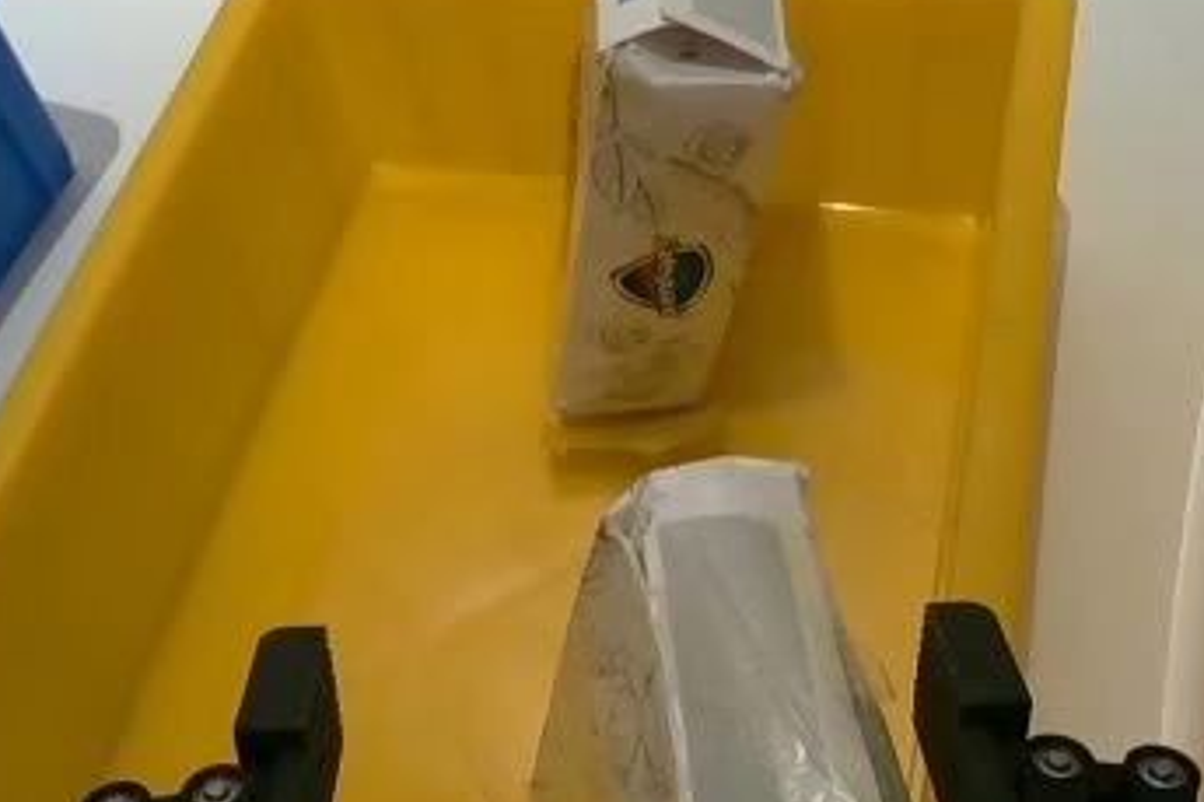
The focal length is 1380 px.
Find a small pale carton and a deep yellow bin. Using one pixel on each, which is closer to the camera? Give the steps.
Small pale carton: pixel (687, 71), depth ~ 22.4 cm
Deep yellow bin: pixel (274, 404), depth ~ 32.6 cm
Compare the depths: 22.4 < 32.6
Answer: small pale carton
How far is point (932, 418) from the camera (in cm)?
30.1
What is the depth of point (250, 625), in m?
0.296
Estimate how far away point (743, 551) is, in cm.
16.9
